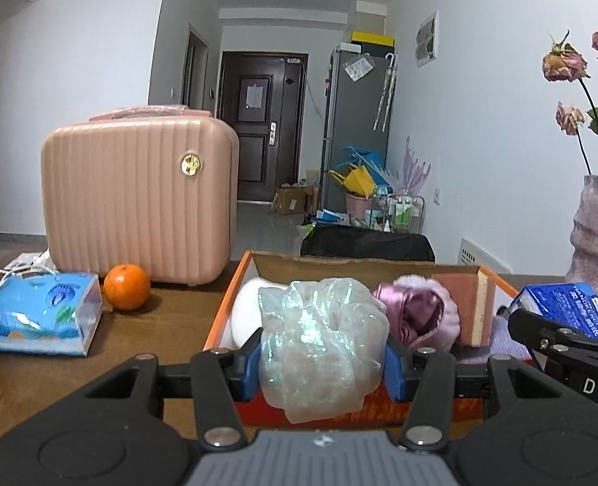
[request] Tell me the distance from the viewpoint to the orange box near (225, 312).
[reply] 0.281 meters
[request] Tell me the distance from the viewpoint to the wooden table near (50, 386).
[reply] 0.244 meters
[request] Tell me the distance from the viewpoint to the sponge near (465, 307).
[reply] 0.301 meters
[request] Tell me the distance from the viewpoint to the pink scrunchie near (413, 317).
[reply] 0.264 meters
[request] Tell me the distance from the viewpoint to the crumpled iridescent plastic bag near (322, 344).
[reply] 0.115 meters
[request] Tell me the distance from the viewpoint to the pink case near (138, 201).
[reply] 0.422 meters
